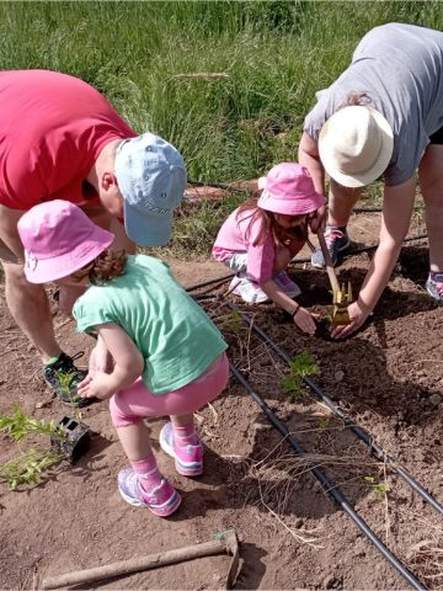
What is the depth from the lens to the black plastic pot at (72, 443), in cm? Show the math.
Edge pixels: (55, 425), (86, 452)
Real size parallel to the image plane ≈ 16.3 cm
Size in the image = √((86 − 55)² + (452 − 425)²) = 41 px
Focal length ≈ 730 px
Depth = focal length × real size ÷ size in the image = 730 × 16.3 ÷ 41 = 290.2 cm
